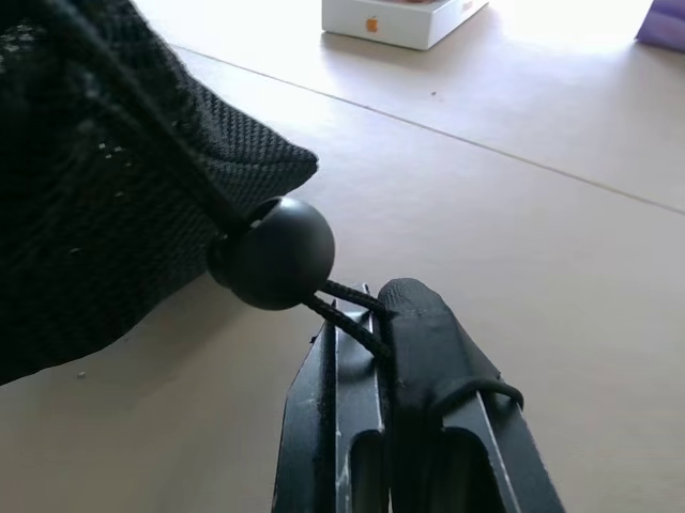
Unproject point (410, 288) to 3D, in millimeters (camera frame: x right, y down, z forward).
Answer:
(15, 6, 84)

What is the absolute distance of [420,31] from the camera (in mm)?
347

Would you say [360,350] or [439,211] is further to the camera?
[439,211]

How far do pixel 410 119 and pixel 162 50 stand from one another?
0.690ft

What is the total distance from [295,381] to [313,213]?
2.9 centimetres

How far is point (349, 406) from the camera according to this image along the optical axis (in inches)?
2.40

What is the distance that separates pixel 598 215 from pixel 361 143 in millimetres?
134

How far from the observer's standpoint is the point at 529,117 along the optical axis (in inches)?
11.04

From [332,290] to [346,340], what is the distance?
1.0 cm

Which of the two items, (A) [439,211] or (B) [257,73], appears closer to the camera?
(A) [439,211]

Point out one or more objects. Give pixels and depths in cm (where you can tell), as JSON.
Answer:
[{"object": "drawstring cord", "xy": [358, 331]}, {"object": "round black bead", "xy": [274, 252], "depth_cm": 6.9}]

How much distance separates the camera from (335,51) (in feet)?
1.168

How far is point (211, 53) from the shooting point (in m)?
0.360

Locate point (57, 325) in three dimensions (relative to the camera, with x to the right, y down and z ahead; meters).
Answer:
(-0.064, 0.016, 0.096)

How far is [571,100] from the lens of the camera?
29.7 centimetres

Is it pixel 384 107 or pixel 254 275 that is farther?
pixel 384 107

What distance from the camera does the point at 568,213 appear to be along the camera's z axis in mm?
211

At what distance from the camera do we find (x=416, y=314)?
0.245 ft
